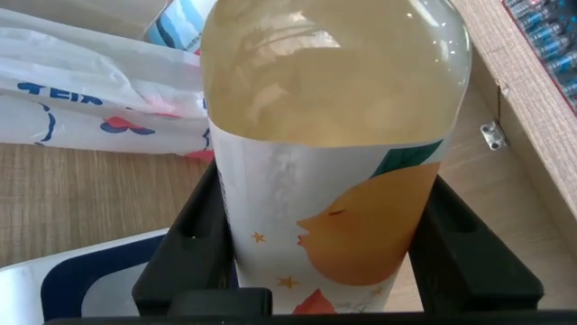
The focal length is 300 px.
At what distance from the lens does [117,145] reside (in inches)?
7.67

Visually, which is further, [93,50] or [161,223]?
[161,223]

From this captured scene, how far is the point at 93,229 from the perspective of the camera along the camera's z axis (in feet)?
0.602

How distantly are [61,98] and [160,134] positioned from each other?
6.1cm

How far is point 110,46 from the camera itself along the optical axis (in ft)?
0.546

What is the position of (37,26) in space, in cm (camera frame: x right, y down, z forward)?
(-12.0, -6.4, 14.0)

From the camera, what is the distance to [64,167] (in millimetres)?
180

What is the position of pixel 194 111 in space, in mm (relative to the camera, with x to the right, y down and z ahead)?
(-60, -31, 190)

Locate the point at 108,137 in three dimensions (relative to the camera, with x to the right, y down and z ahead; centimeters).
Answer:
(-11.4, -1.4, 18.6)

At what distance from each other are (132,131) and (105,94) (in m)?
0.038

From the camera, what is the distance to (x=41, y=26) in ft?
0.462

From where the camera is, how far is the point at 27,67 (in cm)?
13.4

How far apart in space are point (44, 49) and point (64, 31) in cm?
1.8

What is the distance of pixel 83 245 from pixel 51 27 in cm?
12.3

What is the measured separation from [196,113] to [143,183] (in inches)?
2.75

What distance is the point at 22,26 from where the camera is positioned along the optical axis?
0.135 meters

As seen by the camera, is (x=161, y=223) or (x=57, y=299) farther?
(x=161, y=223)

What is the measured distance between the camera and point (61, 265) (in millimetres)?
160

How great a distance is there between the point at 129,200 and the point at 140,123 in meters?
0.056

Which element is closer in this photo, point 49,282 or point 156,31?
point 49,282

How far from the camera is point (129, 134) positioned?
19.2 cm
